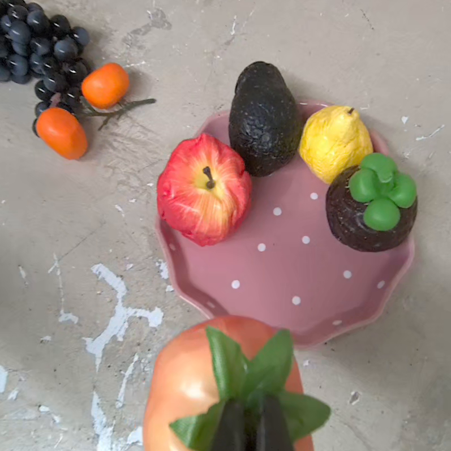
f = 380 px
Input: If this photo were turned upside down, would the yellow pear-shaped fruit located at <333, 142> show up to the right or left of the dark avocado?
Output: Left
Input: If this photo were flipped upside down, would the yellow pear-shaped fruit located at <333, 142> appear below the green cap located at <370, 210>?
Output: Yes
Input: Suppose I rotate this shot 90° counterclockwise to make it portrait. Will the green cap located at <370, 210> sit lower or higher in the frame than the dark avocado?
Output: Higher
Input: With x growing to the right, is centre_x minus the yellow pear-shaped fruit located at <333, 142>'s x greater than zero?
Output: No
